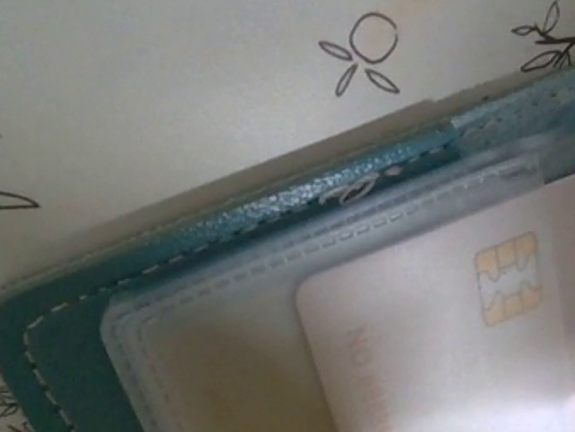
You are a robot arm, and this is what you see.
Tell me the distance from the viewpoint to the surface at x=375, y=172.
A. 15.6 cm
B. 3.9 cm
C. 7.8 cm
C. 7.8 cm
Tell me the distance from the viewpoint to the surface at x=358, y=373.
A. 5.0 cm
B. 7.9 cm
B. 7.9 cm
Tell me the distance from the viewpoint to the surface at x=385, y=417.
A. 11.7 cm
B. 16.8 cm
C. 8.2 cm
C. 8.2 cm
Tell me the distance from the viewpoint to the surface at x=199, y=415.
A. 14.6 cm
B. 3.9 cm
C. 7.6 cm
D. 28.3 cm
C. 7.6 cm
